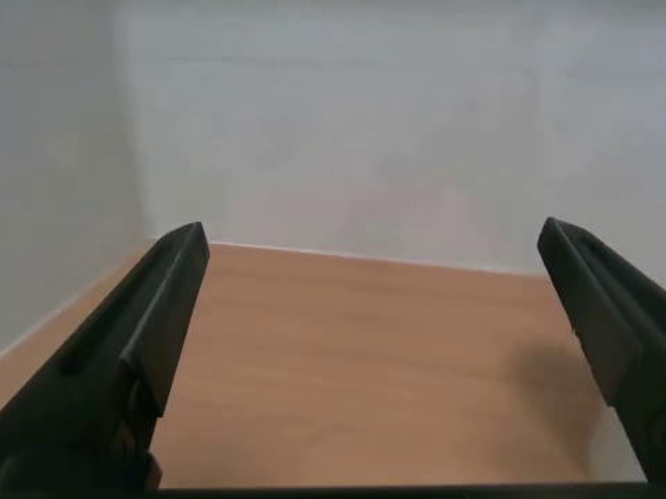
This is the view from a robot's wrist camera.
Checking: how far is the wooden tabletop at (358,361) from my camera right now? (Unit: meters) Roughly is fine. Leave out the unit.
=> 0.65
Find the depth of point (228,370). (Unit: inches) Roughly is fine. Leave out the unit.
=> 25
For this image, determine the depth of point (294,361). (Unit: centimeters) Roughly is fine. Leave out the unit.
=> 65
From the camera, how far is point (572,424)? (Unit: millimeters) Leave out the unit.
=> 557
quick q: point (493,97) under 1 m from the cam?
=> yes
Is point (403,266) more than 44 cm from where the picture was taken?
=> yes
